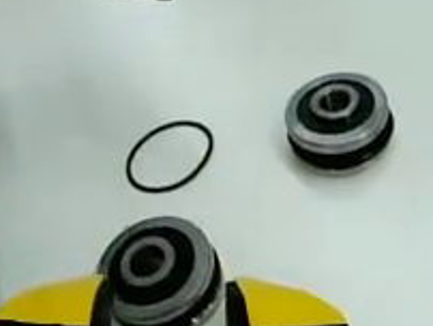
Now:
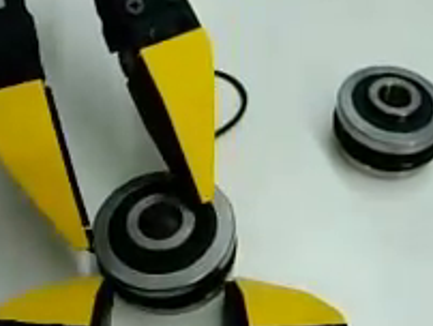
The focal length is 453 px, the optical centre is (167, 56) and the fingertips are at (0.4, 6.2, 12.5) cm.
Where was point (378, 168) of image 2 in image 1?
[335, 168]
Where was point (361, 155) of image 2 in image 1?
[316, 161]
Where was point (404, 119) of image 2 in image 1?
[348, 118]
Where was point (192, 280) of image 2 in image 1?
[181, 305]
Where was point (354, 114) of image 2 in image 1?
[301, 129]
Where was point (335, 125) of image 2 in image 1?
[289, 140]
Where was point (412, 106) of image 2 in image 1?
[352, 105]
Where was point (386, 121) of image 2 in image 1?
[333, 125]
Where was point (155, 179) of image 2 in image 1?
[140, 227]
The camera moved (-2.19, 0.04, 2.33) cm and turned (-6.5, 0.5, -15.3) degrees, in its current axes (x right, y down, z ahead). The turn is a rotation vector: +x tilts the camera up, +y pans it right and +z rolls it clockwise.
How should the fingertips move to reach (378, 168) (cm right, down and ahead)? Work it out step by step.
In image 1: (335, 168)
Lens distortion: too large to triangulate
Depth ~ 13.9 cm
Right of the camera ~ 7.2 cm
Down from the camera ~ 3.8 cm
Offset = (right, down, depth) - fingertips = (7.2, 3.8, 13.9) - (0.4, 6.2, 12.5) = (6.8, -2.4, 1.4) cm
Between the fingers? no
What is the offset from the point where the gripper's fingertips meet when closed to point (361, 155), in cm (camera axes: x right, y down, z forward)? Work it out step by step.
In image 1: (316, 161)
Lens distortion: too large to triangulate
Depth ~ 14.1 cm
Right of the camera ~ 6.6 cm
Down from the camera ~ 3.4 cm
Offset = (right, down, depth) - fingertips = (6.6, 3.4, 14.1) - (0.4, 6.2, 12.5) = (6.2, -2.8, 1.6) cm
Between the fingers? no
